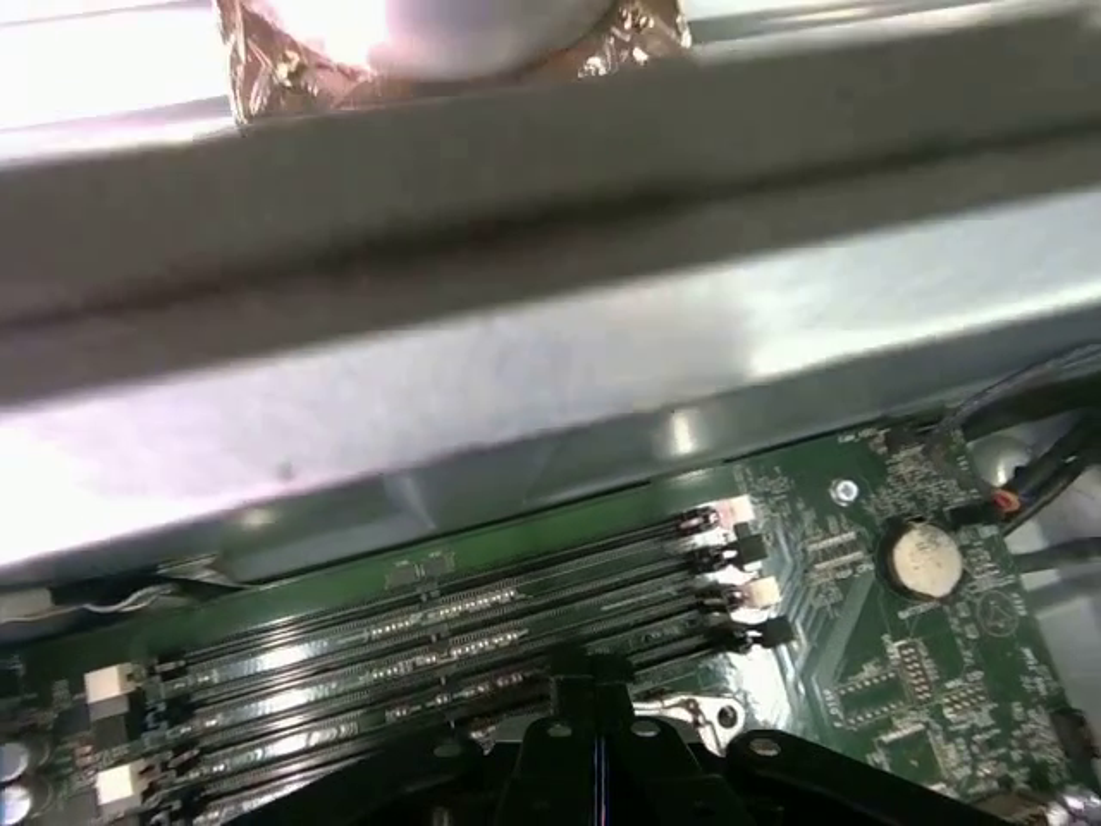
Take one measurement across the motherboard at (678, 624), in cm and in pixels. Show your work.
Physical size ~ 24.9 cm
Edge pixels: (106, 627), (1035, 623)
Size in pixels = sqrt((1035 - 106)**2 + (627 - 623)**2) = 929 px
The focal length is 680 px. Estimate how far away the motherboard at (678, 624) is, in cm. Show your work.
Distance = focal length * physical size / size in pixels = 680 * 24.9 / 929 = 18.2 cm
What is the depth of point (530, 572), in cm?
17.8
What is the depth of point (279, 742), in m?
0.161
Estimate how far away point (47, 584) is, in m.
0.125
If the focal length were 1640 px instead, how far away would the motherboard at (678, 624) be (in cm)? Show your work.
Distance = focal length * physical size / size in pixels = 1640 * 24.9 / 929 = 44.0 cm
